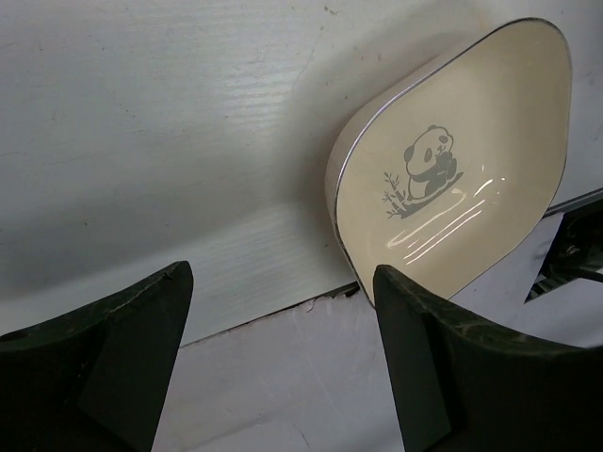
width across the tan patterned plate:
157 mm
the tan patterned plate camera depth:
227 mm
